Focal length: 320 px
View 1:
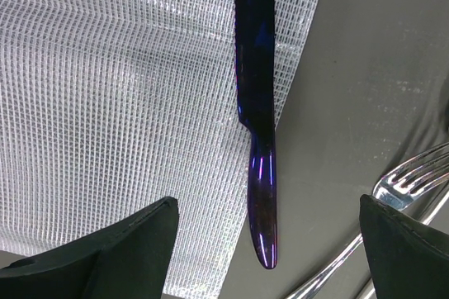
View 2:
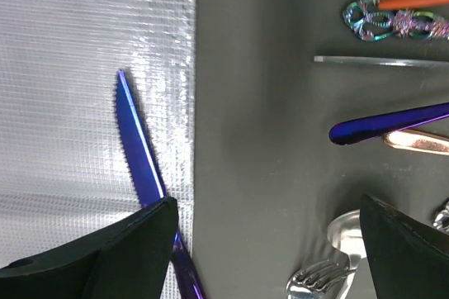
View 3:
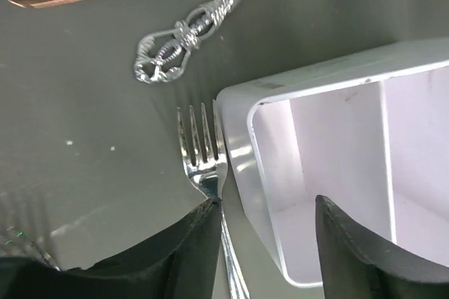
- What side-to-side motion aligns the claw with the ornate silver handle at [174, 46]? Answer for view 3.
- left 5.1 cm
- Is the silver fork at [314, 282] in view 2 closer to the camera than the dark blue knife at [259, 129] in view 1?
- nope
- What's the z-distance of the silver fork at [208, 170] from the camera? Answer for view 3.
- about 20.1 cm
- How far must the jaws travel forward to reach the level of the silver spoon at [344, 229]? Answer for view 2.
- about 0.8 cm
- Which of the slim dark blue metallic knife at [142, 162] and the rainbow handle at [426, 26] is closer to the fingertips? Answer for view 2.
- the slim dark blue metallic knife
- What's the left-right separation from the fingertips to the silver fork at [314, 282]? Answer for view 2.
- right 3.3 cm
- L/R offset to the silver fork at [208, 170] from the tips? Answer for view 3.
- left 3.7 cm
